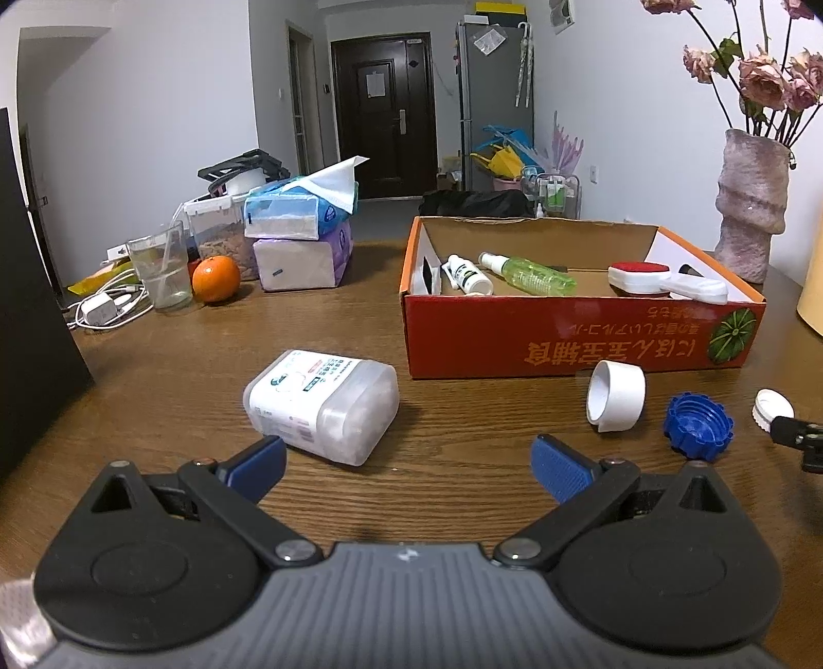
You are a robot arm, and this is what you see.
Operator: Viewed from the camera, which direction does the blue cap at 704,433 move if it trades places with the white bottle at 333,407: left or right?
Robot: Left.
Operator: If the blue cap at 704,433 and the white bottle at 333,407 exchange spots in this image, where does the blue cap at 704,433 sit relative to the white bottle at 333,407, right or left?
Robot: Left.
